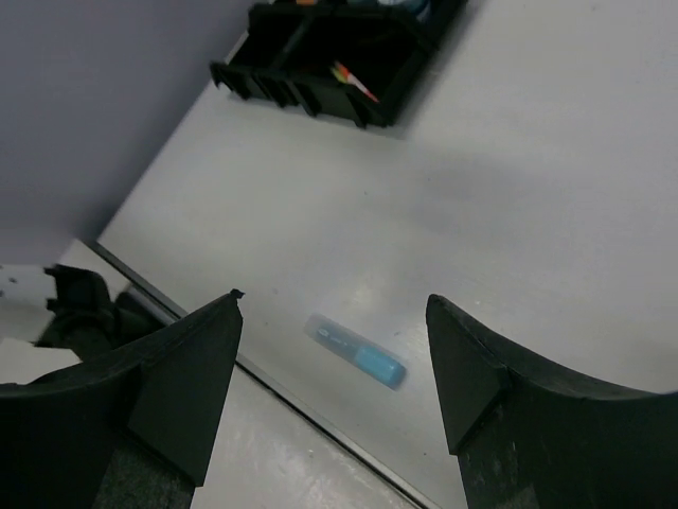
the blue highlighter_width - 2.6 cm.
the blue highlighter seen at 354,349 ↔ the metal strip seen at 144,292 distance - 35.2 cm.
